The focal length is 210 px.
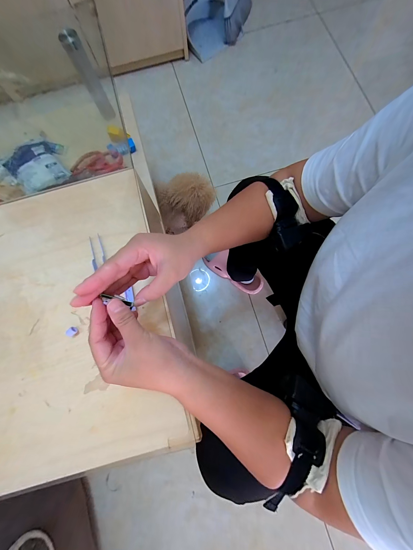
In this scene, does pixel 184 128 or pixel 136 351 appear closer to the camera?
pixel 136 351

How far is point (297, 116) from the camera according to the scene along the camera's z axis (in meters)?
1.012

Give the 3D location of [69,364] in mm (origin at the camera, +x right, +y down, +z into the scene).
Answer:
(-201, 131, 310)

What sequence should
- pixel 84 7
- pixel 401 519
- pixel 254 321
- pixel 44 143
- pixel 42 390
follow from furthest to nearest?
pixel 254 321, pixel 44 143, pixel 84 7, pixel 42 390, pixel 401 519

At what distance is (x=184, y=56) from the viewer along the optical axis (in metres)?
1.226

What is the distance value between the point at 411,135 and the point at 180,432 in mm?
407

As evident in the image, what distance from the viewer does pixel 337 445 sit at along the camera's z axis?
0.788 ft

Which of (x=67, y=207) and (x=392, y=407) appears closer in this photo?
(x=392, y=407)

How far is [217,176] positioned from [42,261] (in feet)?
2.736

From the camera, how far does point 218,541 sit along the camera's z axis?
0.679 m

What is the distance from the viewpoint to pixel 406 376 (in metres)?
0.182

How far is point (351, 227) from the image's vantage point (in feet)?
0.828

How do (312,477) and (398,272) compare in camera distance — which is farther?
(312,477)

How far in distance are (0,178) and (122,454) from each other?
75.4 cm

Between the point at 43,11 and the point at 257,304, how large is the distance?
1394 millimetres

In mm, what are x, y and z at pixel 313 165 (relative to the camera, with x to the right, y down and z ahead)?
(143, -146, 282)

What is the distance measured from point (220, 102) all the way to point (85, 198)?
3.875 feet

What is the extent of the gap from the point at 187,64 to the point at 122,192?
4.568 ft

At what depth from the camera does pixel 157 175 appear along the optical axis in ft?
3.258

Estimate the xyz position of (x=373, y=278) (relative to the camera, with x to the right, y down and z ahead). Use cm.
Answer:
(17.0, 0.4, 21.6)

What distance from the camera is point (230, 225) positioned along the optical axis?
30.3 centimetres

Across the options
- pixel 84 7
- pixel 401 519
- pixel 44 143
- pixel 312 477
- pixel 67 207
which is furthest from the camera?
pixel 44 143

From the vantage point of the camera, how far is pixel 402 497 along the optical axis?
0.166 metres
